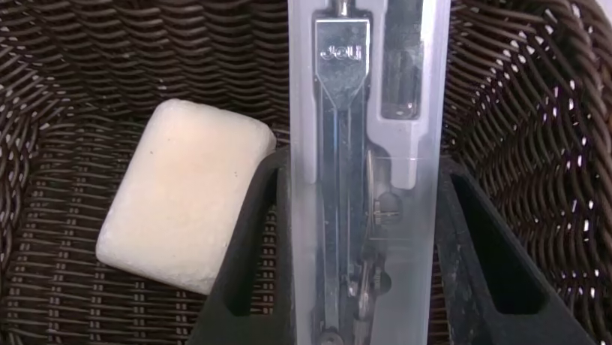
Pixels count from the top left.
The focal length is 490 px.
Point to the white block. Format: JSON

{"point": [184, 192]}

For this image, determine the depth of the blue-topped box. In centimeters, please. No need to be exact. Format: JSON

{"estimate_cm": null}

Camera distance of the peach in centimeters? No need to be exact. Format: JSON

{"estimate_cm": null}

Distance of the spot at x=114, y=63 from the lens in centimeters? No need to be exact. Format: JSON

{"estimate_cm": 24}

Need depth of the spot at x=313, y=128 from the camera. In centimeters, please. No need to be exact. Format: JSON

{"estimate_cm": 14}

